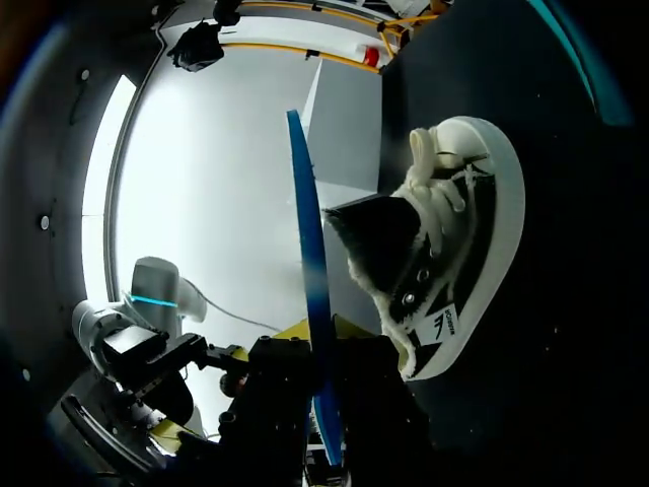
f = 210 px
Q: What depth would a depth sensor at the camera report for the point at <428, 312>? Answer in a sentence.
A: The camera is separated from the point at <428, 312> by 5.2 inches.
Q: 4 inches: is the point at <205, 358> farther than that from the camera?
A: yes
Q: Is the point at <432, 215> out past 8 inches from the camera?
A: no
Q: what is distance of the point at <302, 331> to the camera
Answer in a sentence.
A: Measured from the camera, the point at <302, 331> is 3.9 inches away.
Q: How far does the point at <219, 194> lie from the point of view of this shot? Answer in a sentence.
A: The point at <219, 194> is at a depth of 58.0 inches.
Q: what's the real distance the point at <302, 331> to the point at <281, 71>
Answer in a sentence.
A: The point at <281, 71> lies at a distance from the point at <302, 331> of about 77.8 inches.
